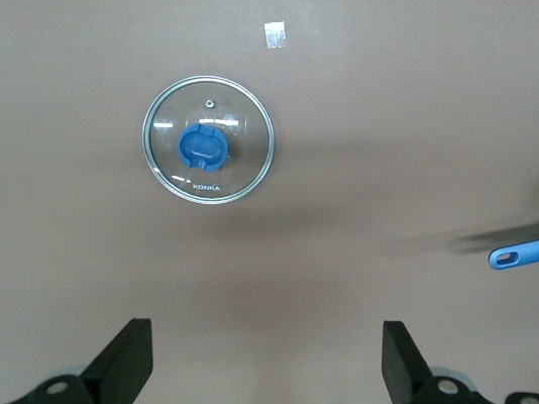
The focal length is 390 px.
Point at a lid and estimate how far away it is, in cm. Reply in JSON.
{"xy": [208, 139], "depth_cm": 47.1}
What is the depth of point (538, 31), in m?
0.512
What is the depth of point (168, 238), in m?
0.558
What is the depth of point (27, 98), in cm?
49.9
